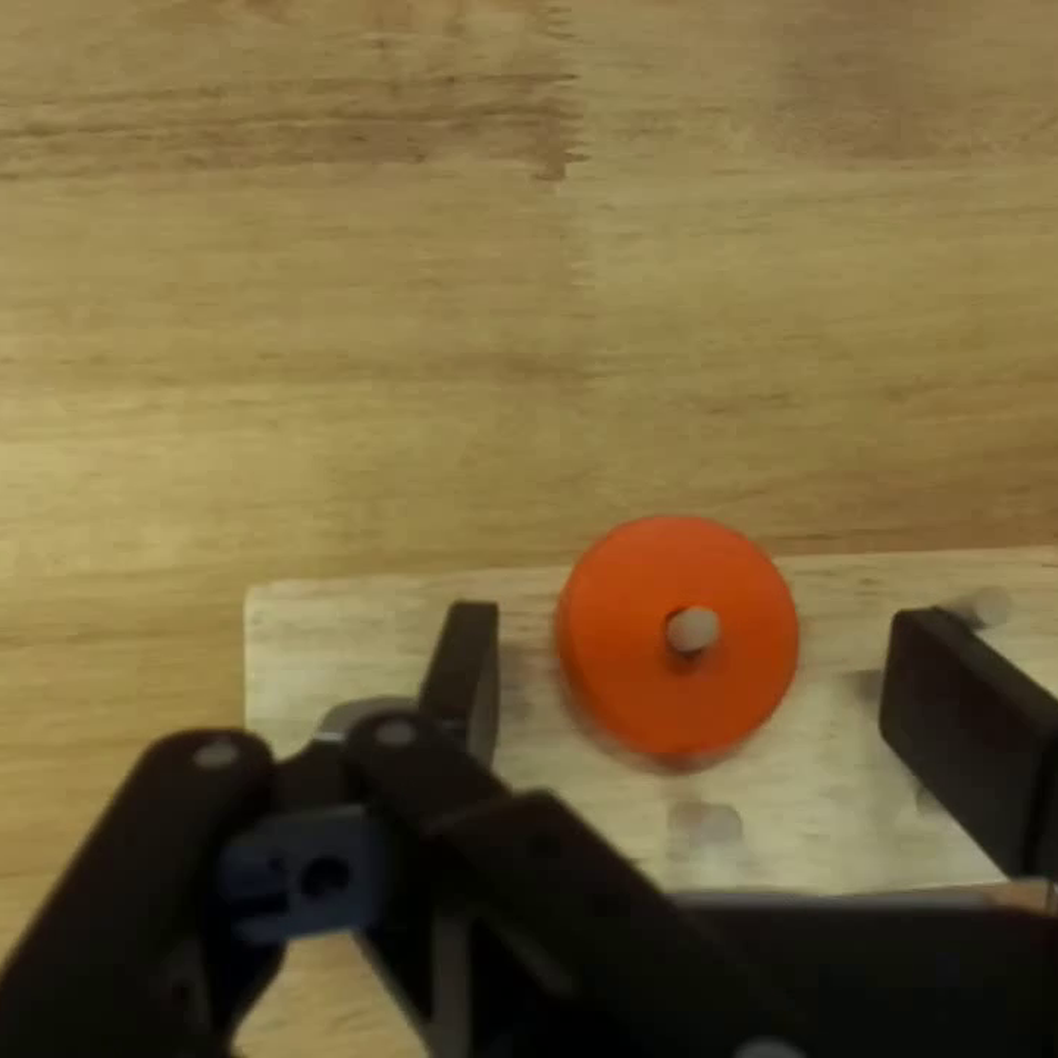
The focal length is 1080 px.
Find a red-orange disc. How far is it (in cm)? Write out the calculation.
Pixel: (638, 676)
Edges: (620, 750), (731, 529)
Span in pixels = √((731 - 620)² + (750 - 529)²) = 247 px
Actual span ≈ 4.3 cm
Distance = focal length × actual span / span in pixels = 1080 × 4.3 / 247 = 18.8 cm
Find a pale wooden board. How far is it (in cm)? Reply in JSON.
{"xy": [344, 645], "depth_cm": 19.9}
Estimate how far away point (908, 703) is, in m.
0.17
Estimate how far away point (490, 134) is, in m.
0.23
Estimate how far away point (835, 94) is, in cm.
24.0
